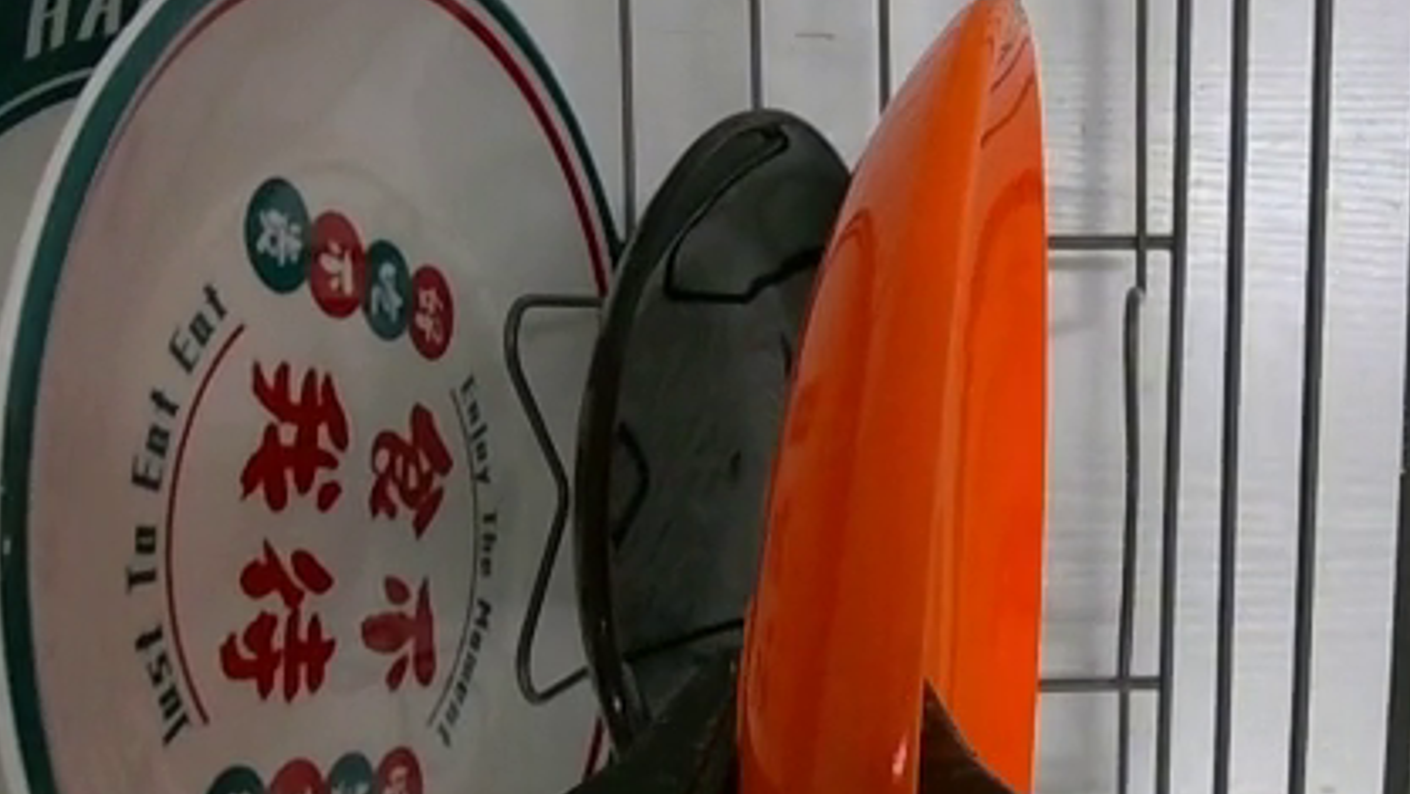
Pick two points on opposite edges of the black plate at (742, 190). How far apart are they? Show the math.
Physical span ≈ 11.3 cm
Edge pixels: (612, 730), (757, 111)
Apparent span = √((757 - 612)² + (730 - 111)²) = 636 px
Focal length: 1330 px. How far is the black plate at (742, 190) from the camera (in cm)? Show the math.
Distance from the camera = focal length × physical span / apparent span = 1330 × 11.3 / 636 = 23.6 cm
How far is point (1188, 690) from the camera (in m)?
0.355
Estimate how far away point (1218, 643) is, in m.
0.353
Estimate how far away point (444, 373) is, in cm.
26.6
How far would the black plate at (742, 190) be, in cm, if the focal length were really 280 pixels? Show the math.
Distance from the camera = focal length × physical span / apparent span = 280 × 11.3 / 636 = 5.0 cm
